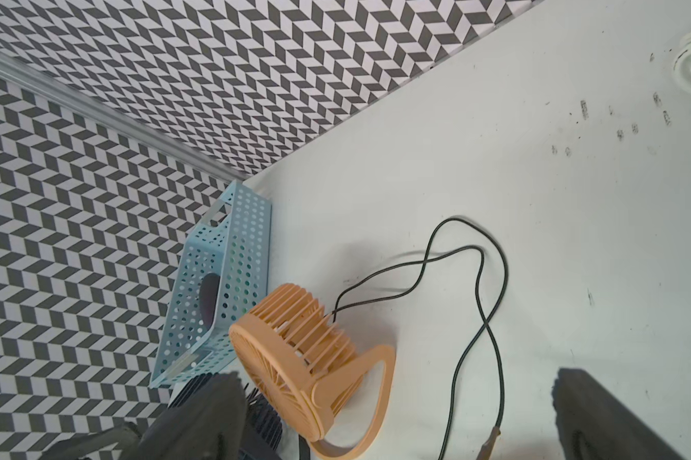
Along where the gripper points, the separation between its tips and the orange desk fan near column 290, row 345 is 6 inches.
From the hand's current position, the orange desk fan near column 290, row 345 is to the left.
